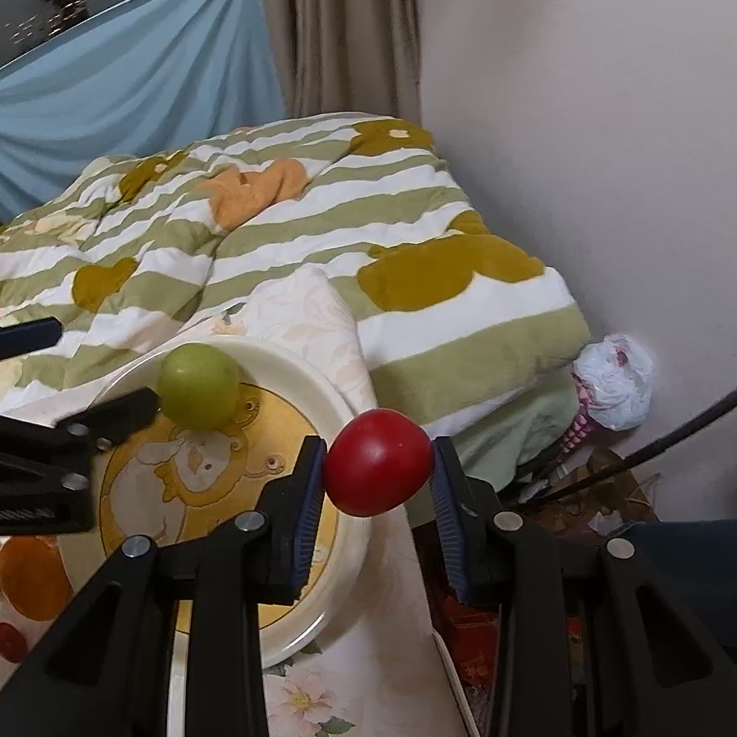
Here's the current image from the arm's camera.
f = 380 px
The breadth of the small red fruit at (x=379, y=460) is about 0.03 m.
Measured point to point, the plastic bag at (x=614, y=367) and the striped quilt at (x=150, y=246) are 0.81 m apart.
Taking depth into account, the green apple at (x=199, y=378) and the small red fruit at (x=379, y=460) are 0.13 m apart.
